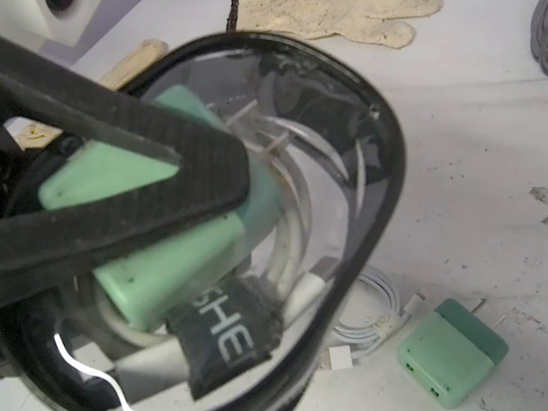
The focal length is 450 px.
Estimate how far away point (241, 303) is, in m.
0.09
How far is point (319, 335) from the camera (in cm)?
8.7
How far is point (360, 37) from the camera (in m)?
0.43
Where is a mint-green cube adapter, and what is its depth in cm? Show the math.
Pixel: (453, 349)
Edges: (421, 385), (481, 320)
Size in pixels = sqrt((481 - 421)^2 + (385 - 320)^2) = 88 px
Physical size: about 4.9 cm
Distance = focal length * physical size / size in pixels = 450 * 4.9 / 88 = 25.1 cm
